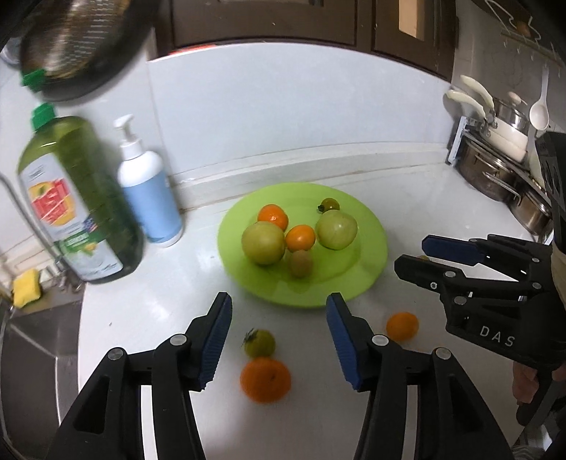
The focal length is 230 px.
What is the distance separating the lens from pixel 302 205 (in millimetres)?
346

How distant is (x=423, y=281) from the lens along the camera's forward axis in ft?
0.413

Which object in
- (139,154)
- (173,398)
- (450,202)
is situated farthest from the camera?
(450,202)

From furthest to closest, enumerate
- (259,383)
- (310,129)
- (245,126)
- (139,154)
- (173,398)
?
(310,129)
(245,126)
(139,154)
(259,383)
(173,398)

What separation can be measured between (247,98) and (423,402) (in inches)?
14.13

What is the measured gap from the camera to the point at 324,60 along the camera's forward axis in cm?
27.7

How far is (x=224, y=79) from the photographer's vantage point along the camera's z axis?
0.254 meters

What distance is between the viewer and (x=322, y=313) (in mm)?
224

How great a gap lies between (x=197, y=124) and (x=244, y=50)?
12.8 cm

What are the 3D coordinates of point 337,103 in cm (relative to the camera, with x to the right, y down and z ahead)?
(9.5, -22.1, 33.9)

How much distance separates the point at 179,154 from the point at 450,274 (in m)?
0.353

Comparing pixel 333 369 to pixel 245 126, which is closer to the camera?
pixel 333 369

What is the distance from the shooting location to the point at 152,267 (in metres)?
0.267

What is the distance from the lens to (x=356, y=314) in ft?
0.729

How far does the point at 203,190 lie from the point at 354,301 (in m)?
0.276

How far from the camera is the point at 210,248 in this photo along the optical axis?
0.291 meters

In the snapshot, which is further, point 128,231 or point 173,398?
point 128,231

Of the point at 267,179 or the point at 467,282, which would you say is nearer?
the point at 467,282

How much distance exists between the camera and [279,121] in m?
0.330

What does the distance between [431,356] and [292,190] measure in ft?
1.054

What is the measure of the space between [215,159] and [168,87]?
0.139m

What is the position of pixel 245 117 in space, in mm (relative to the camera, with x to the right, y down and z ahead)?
(-55, -170, 306)

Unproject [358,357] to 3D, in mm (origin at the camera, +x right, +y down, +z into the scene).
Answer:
(27, 44, 66)
